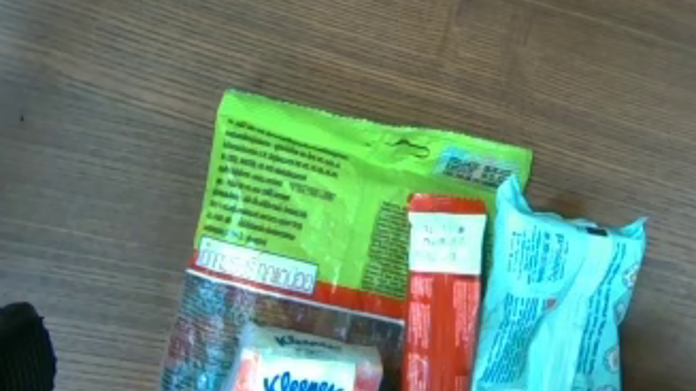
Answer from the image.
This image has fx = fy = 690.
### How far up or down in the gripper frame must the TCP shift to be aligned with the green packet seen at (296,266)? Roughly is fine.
Shift 0.11 m down.

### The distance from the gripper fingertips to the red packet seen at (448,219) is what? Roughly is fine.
Something like 0.20 m.

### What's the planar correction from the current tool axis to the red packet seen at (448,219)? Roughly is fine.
Shift 0.02 m right and 0.10 m down.

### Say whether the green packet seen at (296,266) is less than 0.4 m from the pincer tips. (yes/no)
Yes.

